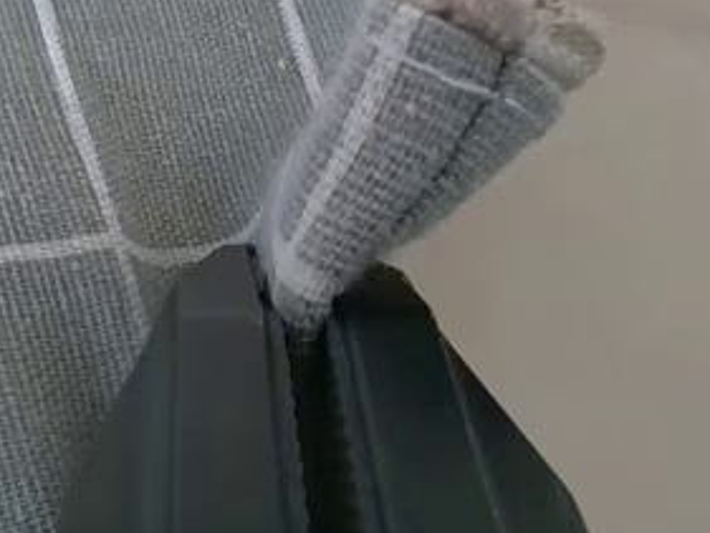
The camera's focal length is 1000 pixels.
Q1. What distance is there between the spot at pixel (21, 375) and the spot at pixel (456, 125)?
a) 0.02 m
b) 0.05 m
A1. b)

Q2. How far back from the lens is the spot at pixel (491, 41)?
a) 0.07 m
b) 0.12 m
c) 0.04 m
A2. a)

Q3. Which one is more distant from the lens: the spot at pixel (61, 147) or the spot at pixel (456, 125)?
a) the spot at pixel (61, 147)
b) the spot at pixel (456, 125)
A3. a)

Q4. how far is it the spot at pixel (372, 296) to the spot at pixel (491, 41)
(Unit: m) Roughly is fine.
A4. 0.02 m

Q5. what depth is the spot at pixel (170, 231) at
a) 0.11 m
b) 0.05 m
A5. a)

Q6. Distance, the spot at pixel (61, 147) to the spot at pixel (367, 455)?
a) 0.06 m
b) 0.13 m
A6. a)

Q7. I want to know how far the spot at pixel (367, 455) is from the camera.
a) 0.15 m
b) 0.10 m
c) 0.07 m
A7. c)

